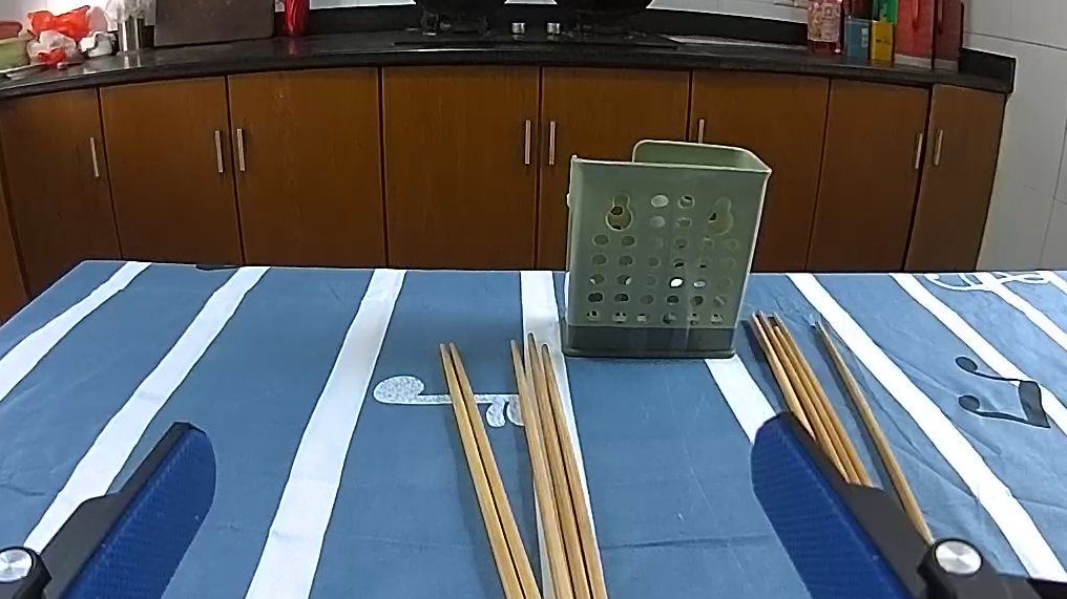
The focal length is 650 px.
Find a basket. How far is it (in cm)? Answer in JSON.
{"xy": [664, 227], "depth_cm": 41.2}
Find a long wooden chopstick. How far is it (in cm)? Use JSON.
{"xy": [524, 388], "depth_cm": 40.4}
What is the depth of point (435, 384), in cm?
41.5
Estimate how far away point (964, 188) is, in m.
1.641
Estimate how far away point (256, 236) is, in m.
1.590
